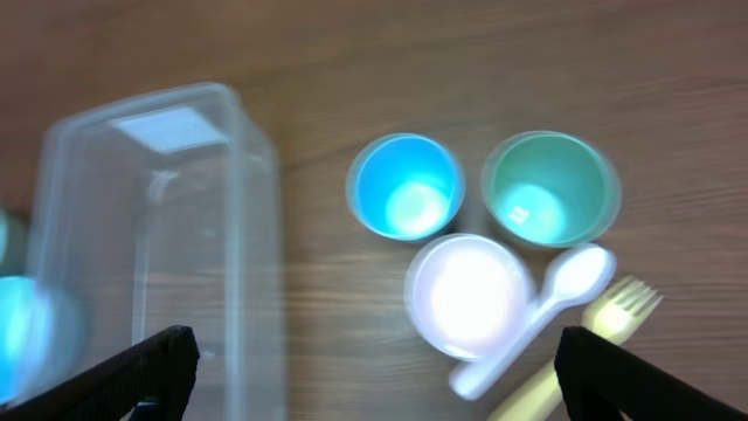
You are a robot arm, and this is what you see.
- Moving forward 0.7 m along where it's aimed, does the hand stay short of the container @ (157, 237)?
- No
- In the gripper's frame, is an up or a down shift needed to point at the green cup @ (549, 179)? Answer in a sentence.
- In the gripper's own frame, the vertical direction toward the green cup @ (549, 179) is down.
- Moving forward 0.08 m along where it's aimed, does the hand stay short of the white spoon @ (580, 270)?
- Yes
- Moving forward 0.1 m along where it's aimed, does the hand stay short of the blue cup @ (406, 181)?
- Yes
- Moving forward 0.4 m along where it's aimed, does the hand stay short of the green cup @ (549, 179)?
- No
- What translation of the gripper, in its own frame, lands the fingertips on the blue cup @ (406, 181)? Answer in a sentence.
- The fingertips will meet the blue cup @ (406, 181) after a gripper-frame move of 3 cm to the right, 5 cm down and 24 cm forward.
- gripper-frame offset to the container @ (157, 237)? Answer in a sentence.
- In the end effector's own frame, reaching the container @ (157, 237) takes a move of 23 cm to the left, 13 cm down and 28 cm forward.
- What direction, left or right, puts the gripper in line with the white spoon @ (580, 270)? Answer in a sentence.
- With respect to the fingers, the white spoon @ (580, 270) is located on the right.
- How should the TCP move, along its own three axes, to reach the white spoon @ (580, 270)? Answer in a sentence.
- Using the gripper's own axes, the move from the fingertips to the white spoon @ (580, 270) is 16 cm to the right, 10 cm down and 18 cm forward.
